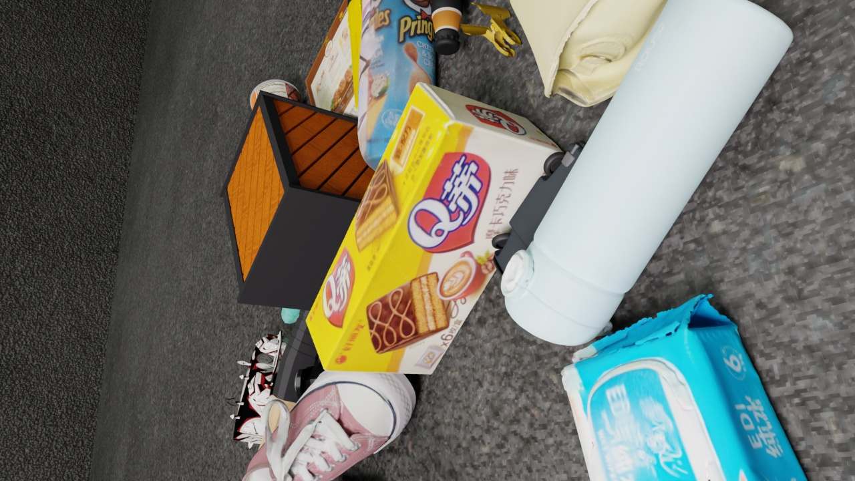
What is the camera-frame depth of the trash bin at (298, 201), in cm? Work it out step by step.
Opposite edges: (324, 110), (251, 304)
Real size parallel to the image plane: about 21.9 cm
Size in the image = sqrt((324 - 251)^2 + (304 - 110)^2) = 207 px
Focal length: about 610 px
Depth = focal length * real size / size in the image = 610 * 21.9 / 207 = 64.5 cm
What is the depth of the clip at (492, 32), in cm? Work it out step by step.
Opposite edges: (461, 25), (514, 54)
Real size parallel to the image plane: about 5.1 cm
Size in the image = sqrt((514 - 461)^2 + (54 - 25)^2) = 60 px
Depth = focal length * real size / size in the image = 610 * 5.1 / 60 = 51.9 cm
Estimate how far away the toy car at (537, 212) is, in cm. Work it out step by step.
Opposite edges: (583, 141), (496, 269)
Real size parallel to the image plane: about 10.7 cm
Size in the image = sqrt((583 - 496)^2 + (269 - 141)^2) = 155 px
Depth = focal length * real size / size in the image = 610 * 10.7 / 155 = 42.1 cm
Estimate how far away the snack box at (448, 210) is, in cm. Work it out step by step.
Opposite edges: (494, 106), (362, 371)
Real size parallel to the image plane: about 23.4 cm
Size in the image = sqrt((494 - 362)^2 + (371 - 106)^2) = 296 px
Depth = focal length * real size / size in the image = 610 * 23.4 / 296 = 48.2 cm
